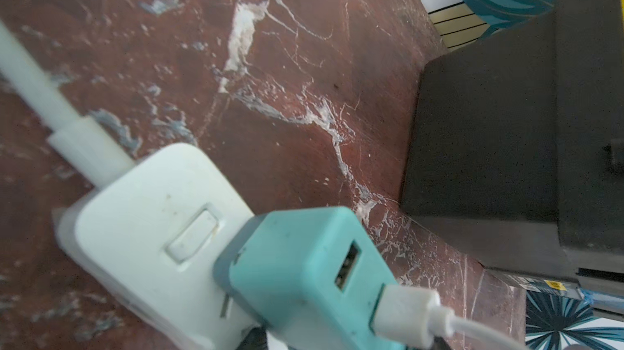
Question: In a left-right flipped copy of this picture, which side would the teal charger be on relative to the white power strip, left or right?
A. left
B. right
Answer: A.

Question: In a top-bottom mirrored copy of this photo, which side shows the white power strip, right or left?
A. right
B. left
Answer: B.

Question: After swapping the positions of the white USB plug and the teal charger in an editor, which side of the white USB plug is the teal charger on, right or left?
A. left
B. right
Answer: B.

